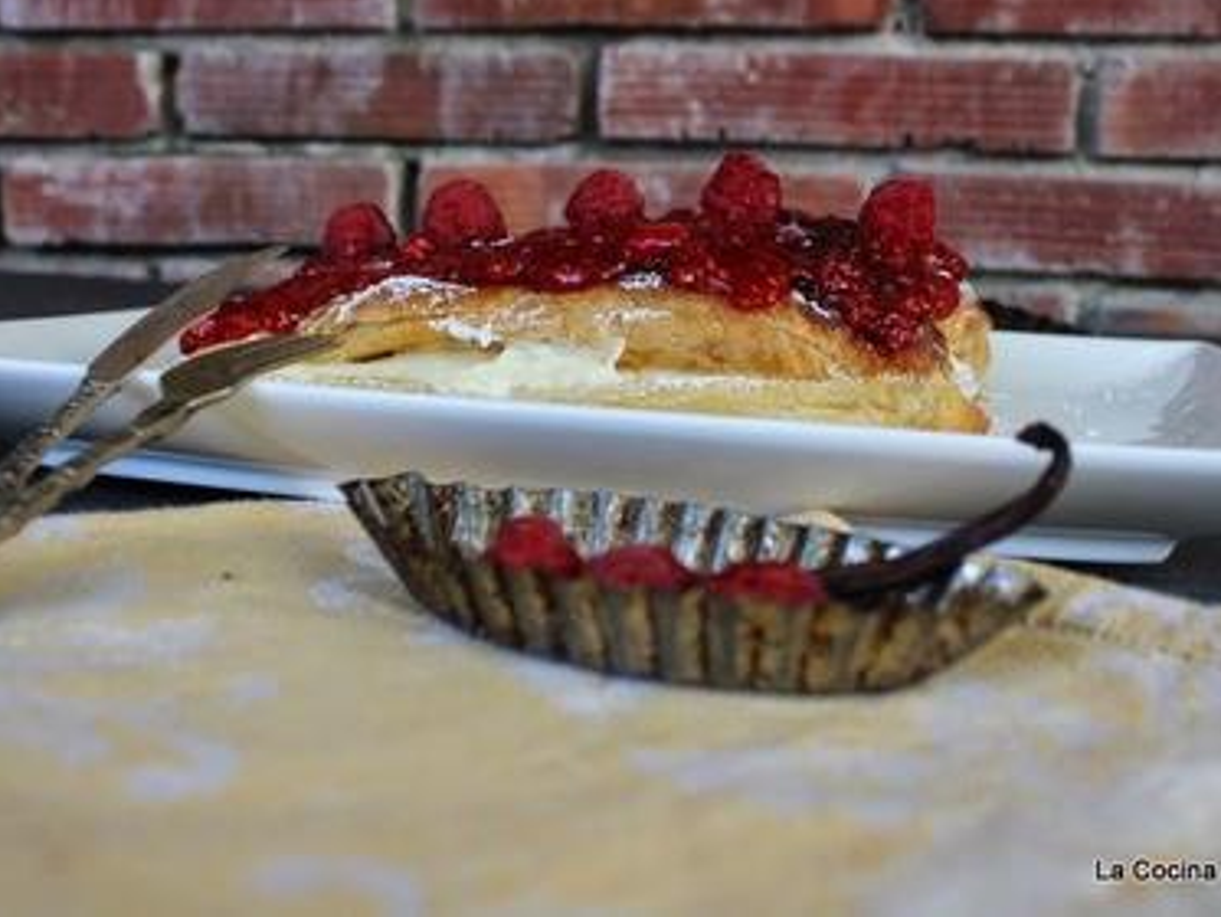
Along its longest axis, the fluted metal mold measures 10.9 cm.
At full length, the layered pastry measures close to 18.9 cm.
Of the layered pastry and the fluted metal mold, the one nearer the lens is the fluted metal mold.
